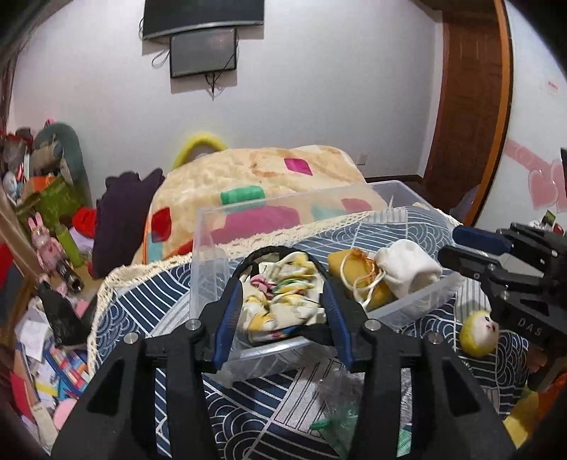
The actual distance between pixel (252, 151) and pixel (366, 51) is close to 1379mm.
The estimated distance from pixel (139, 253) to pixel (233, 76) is 1175mm.
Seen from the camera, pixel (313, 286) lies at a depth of 143mm.
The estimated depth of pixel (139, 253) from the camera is 474mm.
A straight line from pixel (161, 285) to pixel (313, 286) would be 191mm long.
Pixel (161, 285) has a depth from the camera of 228mm.
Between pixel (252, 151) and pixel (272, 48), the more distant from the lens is pixel (272, 48).
